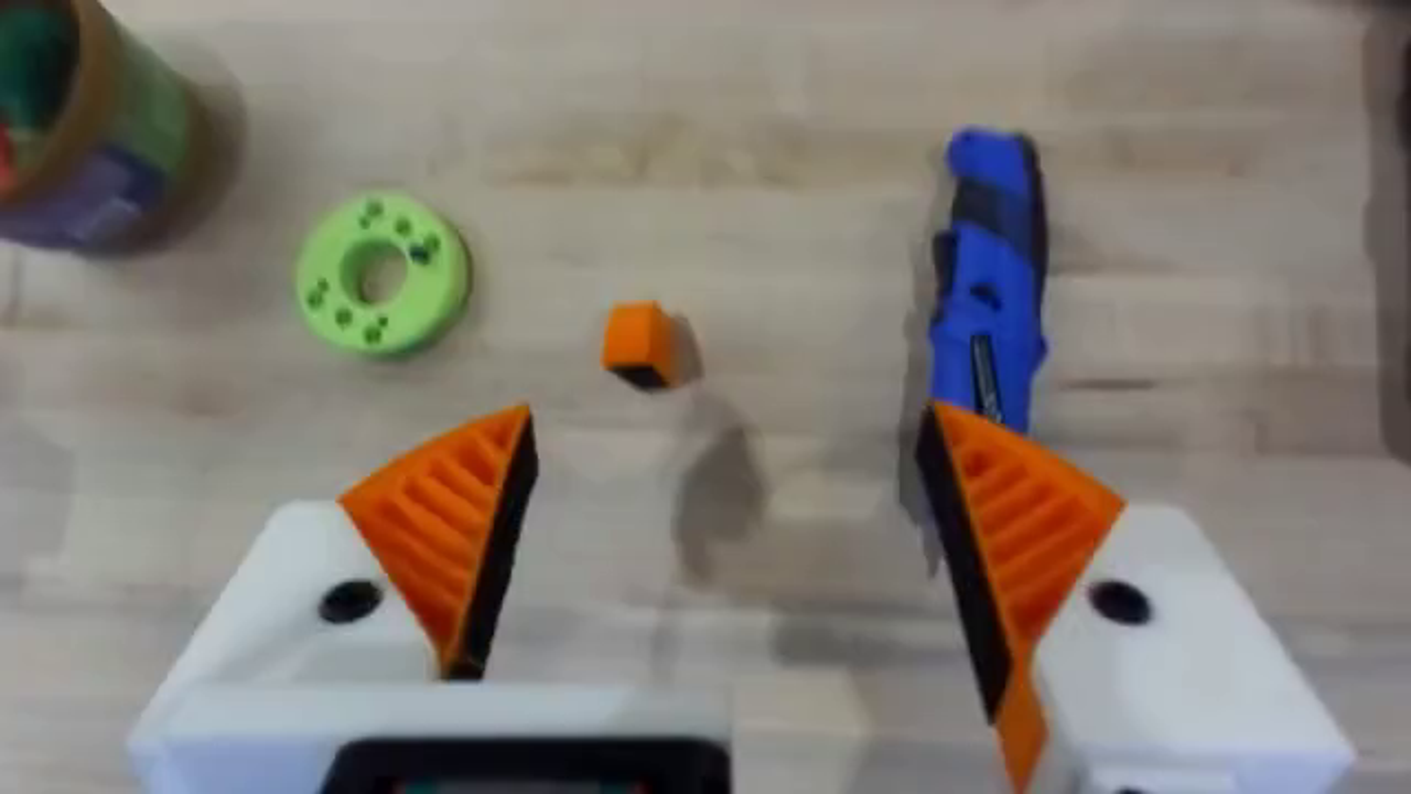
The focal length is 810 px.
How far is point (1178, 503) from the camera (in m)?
0.392
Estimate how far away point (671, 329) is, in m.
0.416
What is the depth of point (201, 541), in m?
0.431
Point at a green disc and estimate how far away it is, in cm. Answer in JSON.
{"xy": [380, 228], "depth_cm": 42.5}
